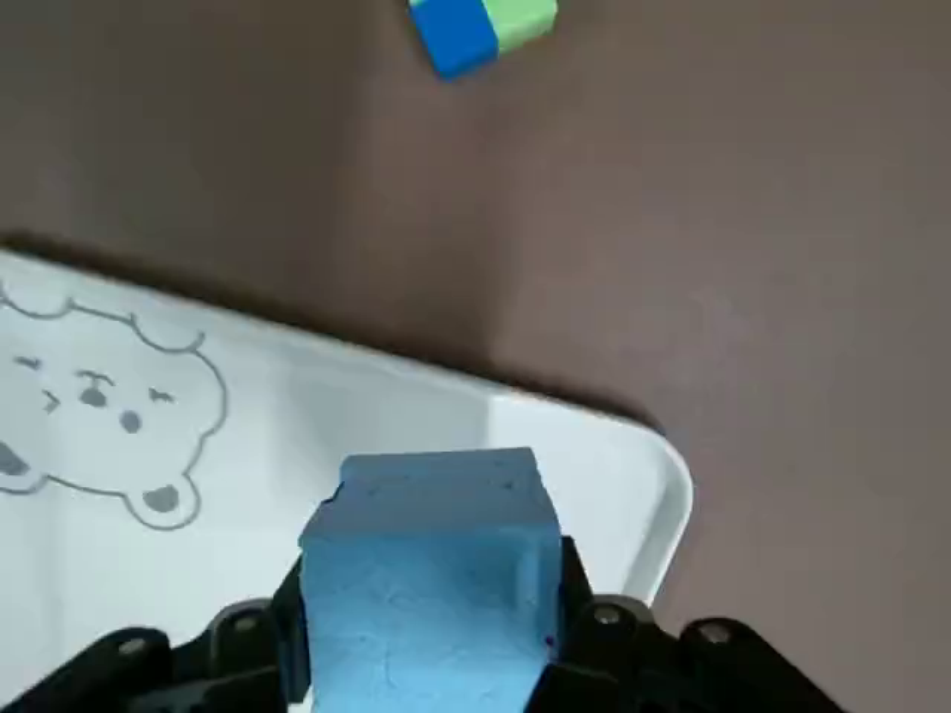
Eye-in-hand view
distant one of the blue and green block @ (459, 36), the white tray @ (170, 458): the white tray
